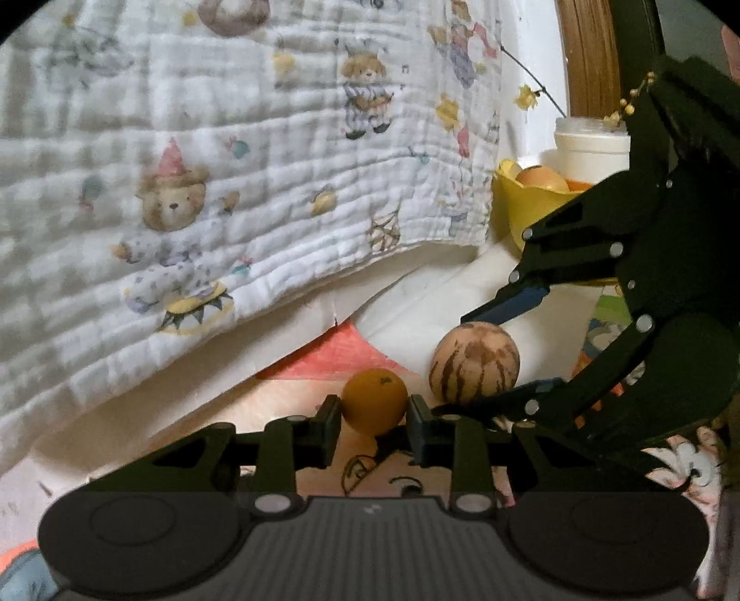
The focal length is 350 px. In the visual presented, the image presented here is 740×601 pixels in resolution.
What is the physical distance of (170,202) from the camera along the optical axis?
108 millimetres

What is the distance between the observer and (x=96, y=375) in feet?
0.28

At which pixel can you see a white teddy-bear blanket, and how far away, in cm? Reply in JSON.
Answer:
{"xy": [231, 185], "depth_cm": 12.7}

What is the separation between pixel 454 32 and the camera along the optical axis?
0.18 metres

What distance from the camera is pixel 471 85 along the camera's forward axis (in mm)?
218

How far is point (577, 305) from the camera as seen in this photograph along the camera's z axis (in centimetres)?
26.9

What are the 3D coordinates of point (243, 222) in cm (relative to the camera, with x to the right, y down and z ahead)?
(-5.6, -4.3, 13.7)

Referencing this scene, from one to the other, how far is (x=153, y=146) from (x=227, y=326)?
0.08 metres

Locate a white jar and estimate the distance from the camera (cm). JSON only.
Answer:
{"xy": [592, 148], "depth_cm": 23.8}

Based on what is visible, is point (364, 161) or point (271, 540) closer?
point (271, 540)

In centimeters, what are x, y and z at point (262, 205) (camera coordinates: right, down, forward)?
(-5.0, -5.1, 14.2)

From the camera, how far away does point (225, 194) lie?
0.414ft

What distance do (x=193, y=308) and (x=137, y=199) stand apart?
49 mm

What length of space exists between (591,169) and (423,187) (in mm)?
182

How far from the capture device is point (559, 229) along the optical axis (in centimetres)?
15.8

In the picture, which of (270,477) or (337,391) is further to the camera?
(337,391)

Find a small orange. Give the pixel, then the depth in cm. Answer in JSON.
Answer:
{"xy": [375, 400], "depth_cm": 15.8}

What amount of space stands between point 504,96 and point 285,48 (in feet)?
1.02

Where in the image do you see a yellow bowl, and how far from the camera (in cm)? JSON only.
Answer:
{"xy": [523, 208], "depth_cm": 29.4}

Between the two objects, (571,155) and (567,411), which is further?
(571,155)

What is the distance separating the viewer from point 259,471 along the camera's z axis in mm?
76
